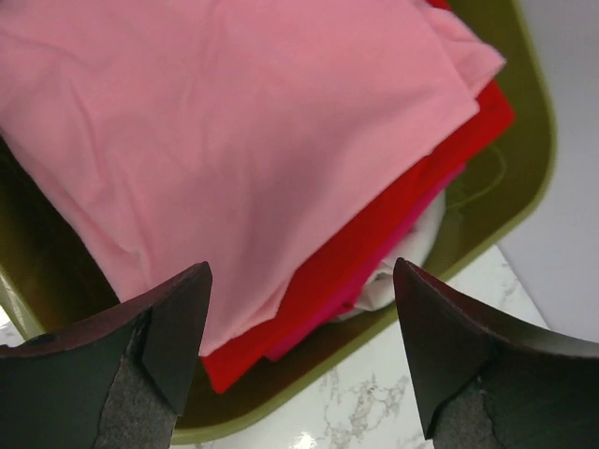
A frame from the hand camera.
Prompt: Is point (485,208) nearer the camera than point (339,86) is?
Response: no

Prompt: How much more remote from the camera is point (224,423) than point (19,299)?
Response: 3.5 cm

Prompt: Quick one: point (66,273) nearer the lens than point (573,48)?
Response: yes

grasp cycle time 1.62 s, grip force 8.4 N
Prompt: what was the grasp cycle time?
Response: 1.62 s

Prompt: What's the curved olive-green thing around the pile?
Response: It's an open container, like a bin or basket, holding folded fabric.

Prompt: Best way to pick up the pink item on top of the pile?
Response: Pinch a loose edge, lift slowly

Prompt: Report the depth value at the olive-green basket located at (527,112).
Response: 30.1 cm

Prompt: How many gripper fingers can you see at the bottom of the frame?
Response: There are two dark gripper fingers in view.

